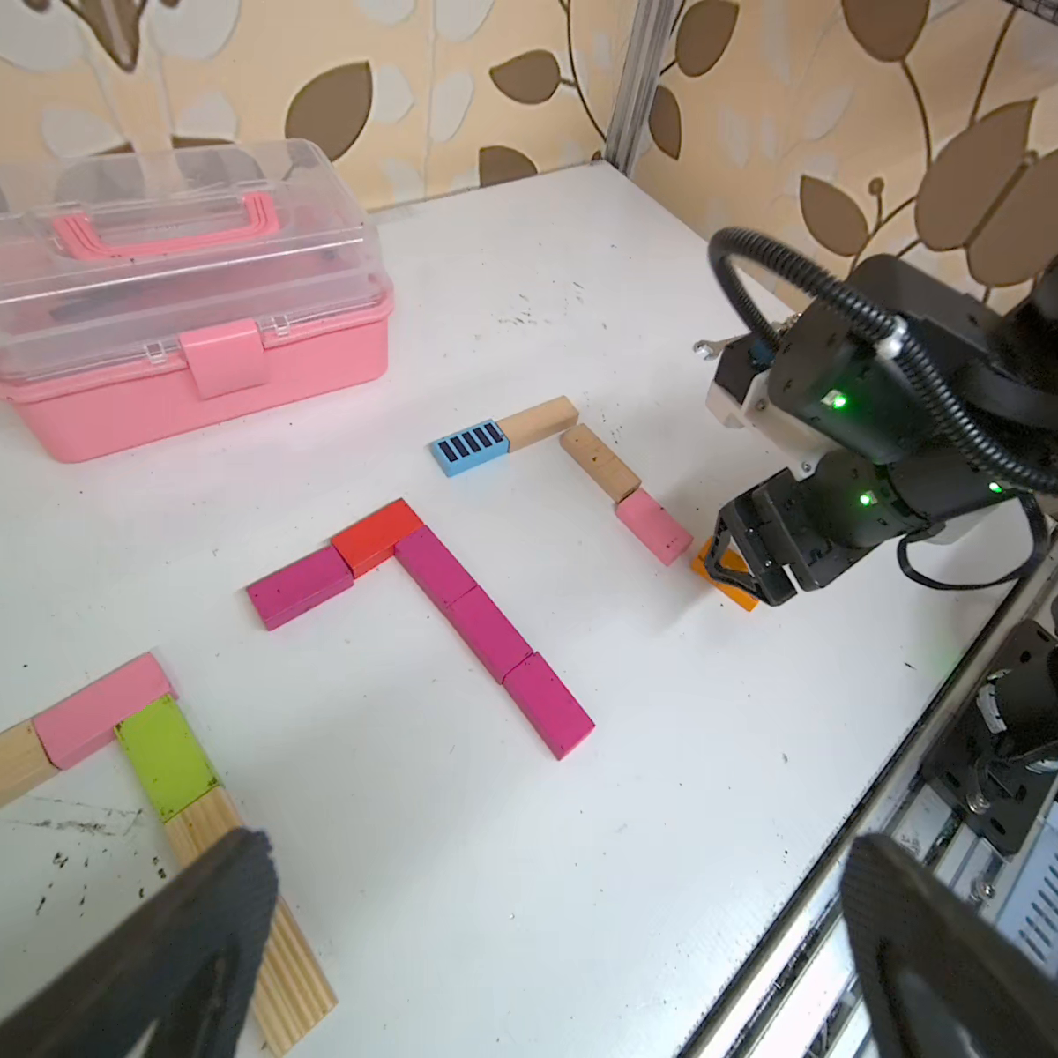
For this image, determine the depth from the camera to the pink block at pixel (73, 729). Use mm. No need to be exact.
314 mm or so.

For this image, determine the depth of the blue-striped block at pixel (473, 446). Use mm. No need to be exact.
479 mm or so.

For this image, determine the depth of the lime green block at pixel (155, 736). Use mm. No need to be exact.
319 mm or so.

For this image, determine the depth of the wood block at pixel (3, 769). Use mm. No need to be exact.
299 mm or so.

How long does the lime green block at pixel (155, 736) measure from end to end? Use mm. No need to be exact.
Best guess, 57 mm.

